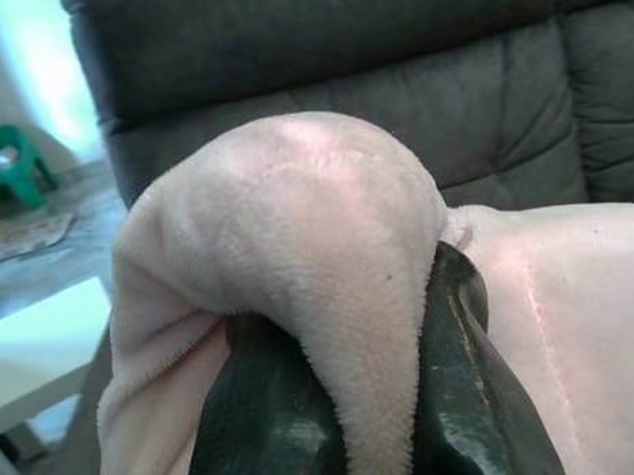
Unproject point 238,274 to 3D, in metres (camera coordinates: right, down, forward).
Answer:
(-0.009, 0.004, 0.064)

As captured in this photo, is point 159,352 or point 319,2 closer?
point 159,352

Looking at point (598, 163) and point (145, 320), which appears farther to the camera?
point (598, 163)

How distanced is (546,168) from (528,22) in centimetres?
22.1

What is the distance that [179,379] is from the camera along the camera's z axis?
0.354ft

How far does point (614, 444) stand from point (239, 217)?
0.234 ft

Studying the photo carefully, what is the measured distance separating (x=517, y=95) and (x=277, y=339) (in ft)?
2.74

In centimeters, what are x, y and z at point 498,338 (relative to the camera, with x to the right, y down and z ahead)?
(3.3, 1.8, 10.0)

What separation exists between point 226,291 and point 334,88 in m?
0.74

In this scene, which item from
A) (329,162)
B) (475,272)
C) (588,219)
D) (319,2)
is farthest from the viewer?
(319,2)

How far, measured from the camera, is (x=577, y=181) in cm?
84.4

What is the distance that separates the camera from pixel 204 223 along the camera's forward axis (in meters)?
0.07

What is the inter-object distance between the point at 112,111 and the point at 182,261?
76.8 centimetres

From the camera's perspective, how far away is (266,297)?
61mm

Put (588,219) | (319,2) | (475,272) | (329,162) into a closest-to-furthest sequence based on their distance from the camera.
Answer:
1. (329,162)
2. (475,272)
3. (588,219)
4. (319,2)

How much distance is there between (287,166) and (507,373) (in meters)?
0.04

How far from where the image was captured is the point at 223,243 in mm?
65

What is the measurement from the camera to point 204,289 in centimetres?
7.4

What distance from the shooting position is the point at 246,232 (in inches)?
2.46

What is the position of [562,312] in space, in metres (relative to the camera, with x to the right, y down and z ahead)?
(0.045, 0.014, 0.100)

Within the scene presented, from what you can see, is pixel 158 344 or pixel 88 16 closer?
pixel 158 344

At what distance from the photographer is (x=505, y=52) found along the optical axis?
2.670 ft

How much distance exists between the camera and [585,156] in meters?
0.84
